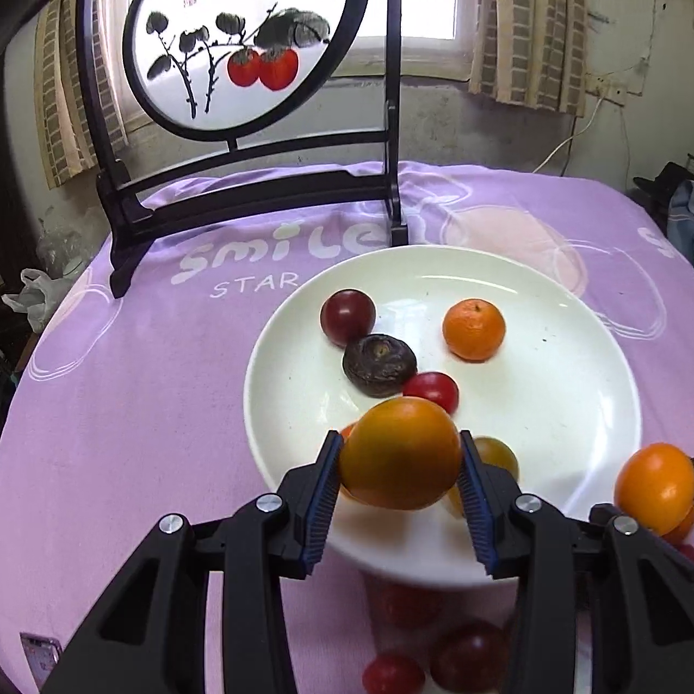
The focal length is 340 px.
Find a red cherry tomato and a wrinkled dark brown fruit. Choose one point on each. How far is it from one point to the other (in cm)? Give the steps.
Red cherry tomato: pixel (434, 386), depth ≈ 18.8 cm
Wrinkled dark brown fruit: pixel (379, 364), depth ≈ 20.2 cm
Offset across the image ≈ 3.4 cm
Depth offset = 20.2 - 18.8 = 1.4 cm
Total distance = sqrt(offset across the image^2 + depth offset^2) = sqrt(3.4^2 + 1.4^2) = 3.7 cm
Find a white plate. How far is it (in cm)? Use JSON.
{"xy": [558, 394], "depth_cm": 21.8}
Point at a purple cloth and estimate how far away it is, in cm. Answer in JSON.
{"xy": [125, 431], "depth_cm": 18.8}
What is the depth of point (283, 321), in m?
0.223
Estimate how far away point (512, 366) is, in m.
0.233
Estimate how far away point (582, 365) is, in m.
0.228
